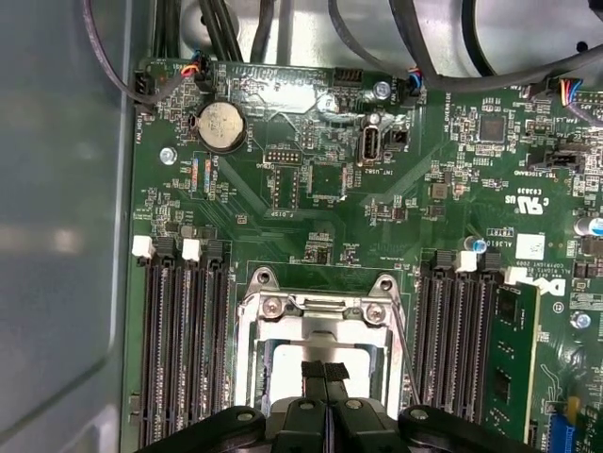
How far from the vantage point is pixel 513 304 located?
15.2 centimetres

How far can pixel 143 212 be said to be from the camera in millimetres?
169

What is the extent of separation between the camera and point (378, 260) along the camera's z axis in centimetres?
17.1

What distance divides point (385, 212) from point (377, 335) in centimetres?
5.5

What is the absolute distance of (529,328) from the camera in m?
0.142

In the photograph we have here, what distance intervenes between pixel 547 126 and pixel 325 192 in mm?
107

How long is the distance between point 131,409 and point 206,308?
60mm

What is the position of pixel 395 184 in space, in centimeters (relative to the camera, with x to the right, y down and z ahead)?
(4.3, -2.1, 17.0)

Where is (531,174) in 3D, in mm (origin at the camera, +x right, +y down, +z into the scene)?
(106, -26, 170)

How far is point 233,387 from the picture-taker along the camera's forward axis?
171 mm

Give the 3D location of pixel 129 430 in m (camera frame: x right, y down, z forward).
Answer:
(-0.080, 0.093, 0.172)

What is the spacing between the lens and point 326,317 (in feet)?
0.542

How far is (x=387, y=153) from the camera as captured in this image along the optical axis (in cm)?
17.0

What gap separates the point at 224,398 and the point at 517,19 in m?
0.230

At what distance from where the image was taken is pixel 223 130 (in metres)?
0.162

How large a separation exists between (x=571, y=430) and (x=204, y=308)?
0.173 metres

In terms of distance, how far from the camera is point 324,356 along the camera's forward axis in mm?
156

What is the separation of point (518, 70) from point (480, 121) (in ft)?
0.131
